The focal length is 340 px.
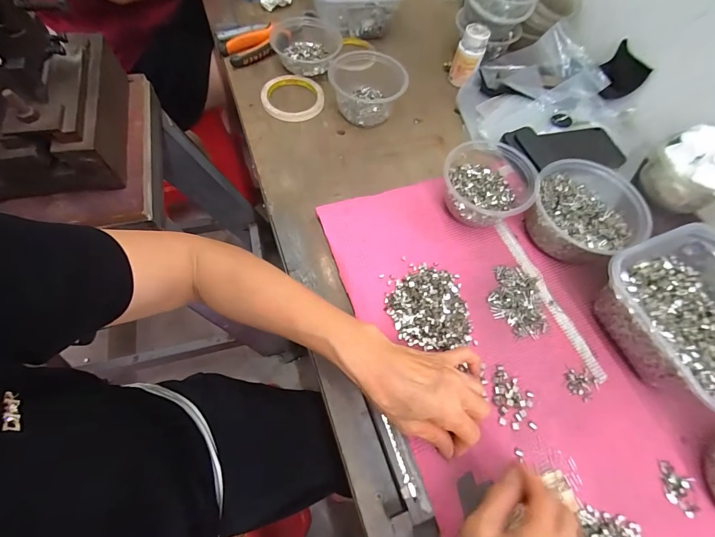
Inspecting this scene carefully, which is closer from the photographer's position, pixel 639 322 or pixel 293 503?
pixel 639 322

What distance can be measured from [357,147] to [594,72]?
44.4 centimetres

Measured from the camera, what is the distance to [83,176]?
1.502 ft

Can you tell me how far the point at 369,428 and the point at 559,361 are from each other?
22.5 cm

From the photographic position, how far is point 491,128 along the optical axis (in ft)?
1.764

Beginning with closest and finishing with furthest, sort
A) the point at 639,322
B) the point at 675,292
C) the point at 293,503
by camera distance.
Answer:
the point at 639,322 < the point at 675,292 < the point at 293,503

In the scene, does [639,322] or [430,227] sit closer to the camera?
[639,322]

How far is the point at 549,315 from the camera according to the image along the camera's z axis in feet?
1.305

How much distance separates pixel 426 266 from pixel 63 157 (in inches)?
18.63

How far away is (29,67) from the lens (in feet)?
1.326

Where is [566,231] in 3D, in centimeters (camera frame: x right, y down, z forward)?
(24.7, -4.4, 39.6)

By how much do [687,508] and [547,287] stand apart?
24.2 cm

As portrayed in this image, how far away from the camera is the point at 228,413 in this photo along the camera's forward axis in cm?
54.2

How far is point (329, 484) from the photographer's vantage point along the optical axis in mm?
537

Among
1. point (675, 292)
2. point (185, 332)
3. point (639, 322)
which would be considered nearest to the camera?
point (639, 322)

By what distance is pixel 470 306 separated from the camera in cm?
39.8

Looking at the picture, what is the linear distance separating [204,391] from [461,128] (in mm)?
595

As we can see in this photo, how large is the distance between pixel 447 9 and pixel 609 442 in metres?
0.794

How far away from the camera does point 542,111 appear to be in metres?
0.556

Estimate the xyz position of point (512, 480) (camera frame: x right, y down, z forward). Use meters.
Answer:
(0.127, 0.174, 0.275)

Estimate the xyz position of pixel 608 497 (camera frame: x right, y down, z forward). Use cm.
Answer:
(24.1, 22.0, 32.2)

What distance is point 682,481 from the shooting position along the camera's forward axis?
332 millimetres

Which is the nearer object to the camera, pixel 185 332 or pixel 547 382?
pixel 547 382
